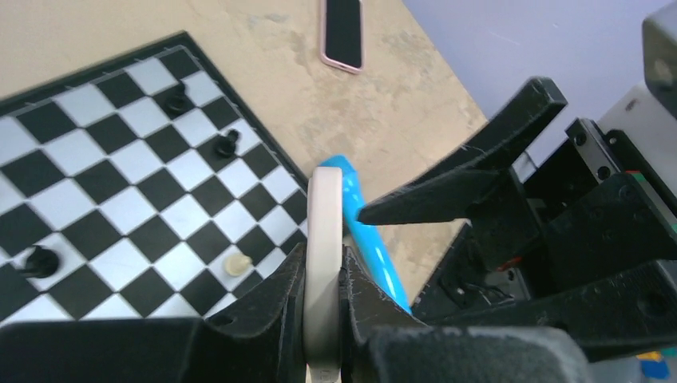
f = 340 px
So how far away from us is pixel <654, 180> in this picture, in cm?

Approximately 13.4 cm.

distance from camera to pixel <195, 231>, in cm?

Approximately 35.2 cm.

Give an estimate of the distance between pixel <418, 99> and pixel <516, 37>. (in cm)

Approximately 20.8 cm.

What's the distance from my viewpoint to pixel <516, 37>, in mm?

Approximately 610 mm.

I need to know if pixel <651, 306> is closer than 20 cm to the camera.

Yes.

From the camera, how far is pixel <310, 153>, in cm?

Approximately 46.9 cm.

